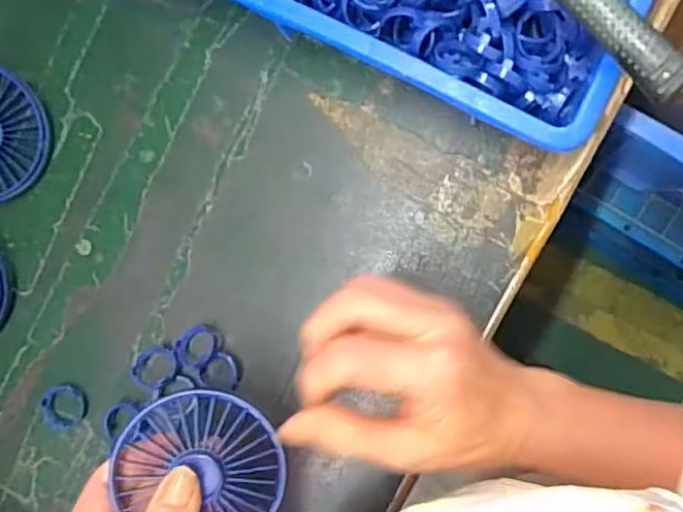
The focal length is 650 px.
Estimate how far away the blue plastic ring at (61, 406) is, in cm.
43.9
